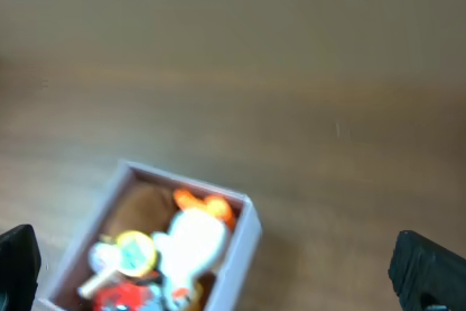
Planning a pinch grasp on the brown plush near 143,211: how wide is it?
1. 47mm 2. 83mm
2. 83mm

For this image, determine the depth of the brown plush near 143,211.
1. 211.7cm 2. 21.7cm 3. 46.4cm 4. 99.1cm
3. 46.4cm

